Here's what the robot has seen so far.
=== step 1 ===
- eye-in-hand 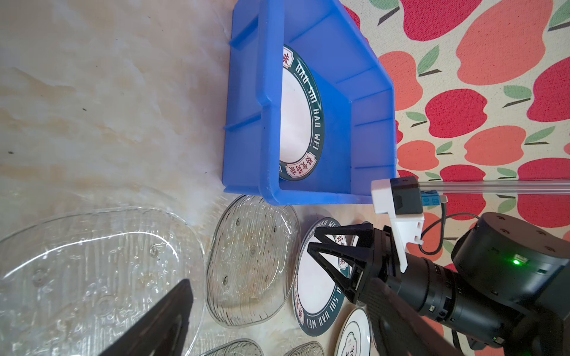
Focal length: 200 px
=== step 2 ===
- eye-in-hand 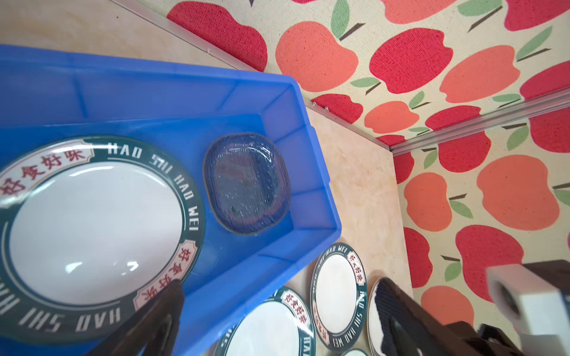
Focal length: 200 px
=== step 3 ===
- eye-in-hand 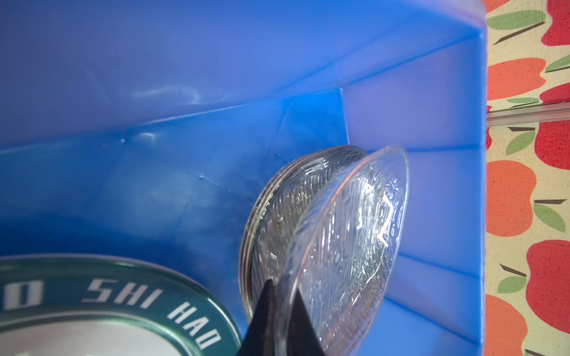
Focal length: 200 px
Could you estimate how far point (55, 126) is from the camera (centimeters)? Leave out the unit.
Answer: 7.3
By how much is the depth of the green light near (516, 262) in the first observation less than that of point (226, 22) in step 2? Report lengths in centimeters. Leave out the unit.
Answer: 16.8
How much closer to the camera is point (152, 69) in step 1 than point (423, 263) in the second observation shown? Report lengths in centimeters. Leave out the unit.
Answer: 48.2
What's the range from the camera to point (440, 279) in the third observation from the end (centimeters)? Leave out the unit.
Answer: 21.9
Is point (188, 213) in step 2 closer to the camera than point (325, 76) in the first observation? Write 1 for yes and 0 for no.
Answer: 1
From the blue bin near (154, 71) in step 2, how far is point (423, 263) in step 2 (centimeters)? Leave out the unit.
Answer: 85.0
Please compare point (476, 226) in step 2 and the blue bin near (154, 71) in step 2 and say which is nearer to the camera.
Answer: blue bin near (154, 71) in step 2
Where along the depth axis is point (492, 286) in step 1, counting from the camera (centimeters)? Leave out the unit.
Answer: 18.3
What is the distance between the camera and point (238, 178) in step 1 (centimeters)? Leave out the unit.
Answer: 20.0
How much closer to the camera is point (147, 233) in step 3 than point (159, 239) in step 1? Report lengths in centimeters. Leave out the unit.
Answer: 8.9
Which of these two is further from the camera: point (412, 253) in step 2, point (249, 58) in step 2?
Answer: point (412, 253) in step 2
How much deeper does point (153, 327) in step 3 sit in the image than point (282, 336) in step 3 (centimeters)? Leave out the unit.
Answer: 2.1
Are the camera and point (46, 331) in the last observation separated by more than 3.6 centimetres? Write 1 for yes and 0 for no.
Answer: 1
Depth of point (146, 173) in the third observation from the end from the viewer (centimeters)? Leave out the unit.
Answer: 17.9
